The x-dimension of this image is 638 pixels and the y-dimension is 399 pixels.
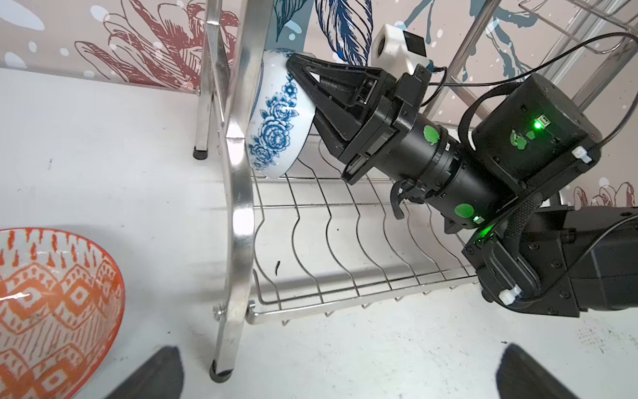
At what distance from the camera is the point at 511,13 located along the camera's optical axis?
0.591m

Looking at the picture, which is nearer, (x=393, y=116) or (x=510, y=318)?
(x=393, y=116)

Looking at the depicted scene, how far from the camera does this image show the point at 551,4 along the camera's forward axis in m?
0.598

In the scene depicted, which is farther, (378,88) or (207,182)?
(207,182)

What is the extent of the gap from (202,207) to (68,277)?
0.128m

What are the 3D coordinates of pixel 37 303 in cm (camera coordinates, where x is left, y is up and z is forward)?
(18.7, -6.4, 23.4)

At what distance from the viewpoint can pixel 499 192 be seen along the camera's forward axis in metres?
0.258

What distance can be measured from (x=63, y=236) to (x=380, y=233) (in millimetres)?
303

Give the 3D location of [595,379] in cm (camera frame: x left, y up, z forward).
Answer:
(-31.1, -18.8, 36.1)

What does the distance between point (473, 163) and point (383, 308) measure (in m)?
0.163

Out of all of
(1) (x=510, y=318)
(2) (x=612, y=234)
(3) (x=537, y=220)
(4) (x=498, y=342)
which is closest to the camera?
(2) (x=612, y=234)

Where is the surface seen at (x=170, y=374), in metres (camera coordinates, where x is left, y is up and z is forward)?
(0.040, -0.044, 0.095)

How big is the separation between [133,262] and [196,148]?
0.466 feet

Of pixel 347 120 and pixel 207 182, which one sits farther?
pixel 207 182

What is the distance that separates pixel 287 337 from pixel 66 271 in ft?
0.544

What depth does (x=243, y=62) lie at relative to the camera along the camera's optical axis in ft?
0.530

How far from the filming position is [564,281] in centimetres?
22.6

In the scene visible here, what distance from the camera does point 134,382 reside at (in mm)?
83

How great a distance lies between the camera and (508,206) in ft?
0.816

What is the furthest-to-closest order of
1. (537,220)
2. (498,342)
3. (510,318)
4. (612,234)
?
(510,318), (498,342), (537,220), (612,234)

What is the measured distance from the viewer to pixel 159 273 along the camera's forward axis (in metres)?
0.288

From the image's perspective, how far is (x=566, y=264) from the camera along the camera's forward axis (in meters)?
0.225

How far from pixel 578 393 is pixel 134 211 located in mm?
483
